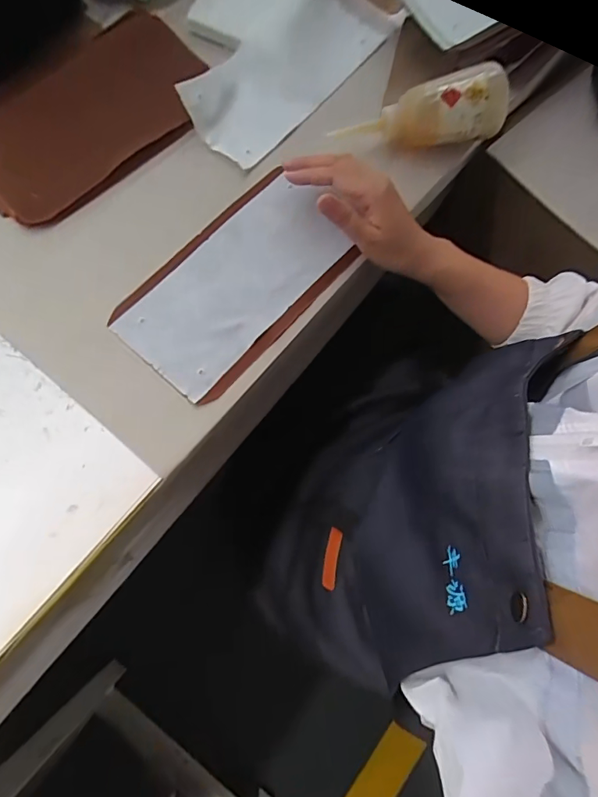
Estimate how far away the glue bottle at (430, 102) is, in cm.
48.9
